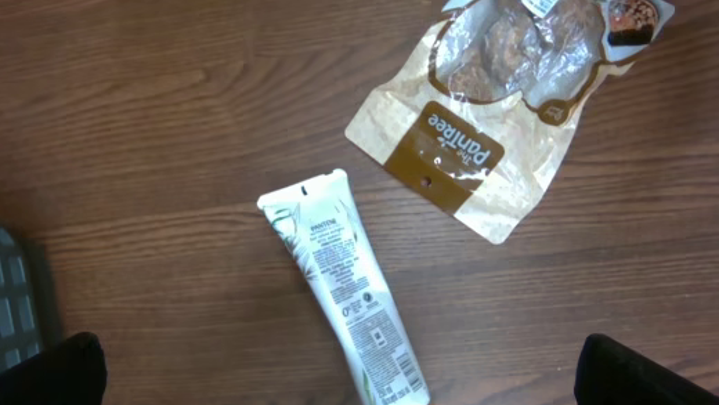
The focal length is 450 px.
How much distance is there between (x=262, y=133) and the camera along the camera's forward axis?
1.252 ft

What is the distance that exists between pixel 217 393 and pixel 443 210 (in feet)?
0.781

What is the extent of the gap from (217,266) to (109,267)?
96 millimetres

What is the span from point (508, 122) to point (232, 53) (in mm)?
240

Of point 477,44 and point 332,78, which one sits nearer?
point 477,44

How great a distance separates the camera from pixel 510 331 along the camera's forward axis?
0.360 metres

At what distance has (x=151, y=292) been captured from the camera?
1.221 ft

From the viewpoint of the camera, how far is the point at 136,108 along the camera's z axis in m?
0.388

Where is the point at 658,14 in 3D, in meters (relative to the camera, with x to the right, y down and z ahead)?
(0.235, -0.148, 0.363)

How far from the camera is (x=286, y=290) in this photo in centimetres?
36.9

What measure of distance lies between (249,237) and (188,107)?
0.127 meters

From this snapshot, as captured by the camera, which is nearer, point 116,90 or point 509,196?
point 509,196

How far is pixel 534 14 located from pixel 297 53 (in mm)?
192

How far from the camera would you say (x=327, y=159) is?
1.239 ft

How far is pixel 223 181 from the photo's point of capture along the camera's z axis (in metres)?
0.379

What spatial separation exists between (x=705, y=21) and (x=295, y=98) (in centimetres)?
34.3

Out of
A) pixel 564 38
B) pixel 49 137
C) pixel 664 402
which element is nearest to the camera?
pixel 664 402

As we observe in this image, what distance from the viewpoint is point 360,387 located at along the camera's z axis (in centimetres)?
31.7

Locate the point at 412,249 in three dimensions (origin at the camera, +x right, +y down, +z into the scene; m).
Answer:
(0.042, 0.038, 0.368)

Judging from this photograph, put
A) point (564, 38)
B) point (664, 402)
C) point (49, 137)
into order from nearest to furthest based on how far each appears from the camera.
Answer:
point (664, 402), point (564, 38), point (49, 137)

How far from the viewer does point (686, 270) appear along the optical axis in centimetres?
36.1

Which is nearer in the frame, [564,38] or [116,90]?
[564,38]

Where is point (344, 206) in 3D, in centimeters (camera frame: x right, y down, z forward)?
(-1.2, 0.3, 35.5)
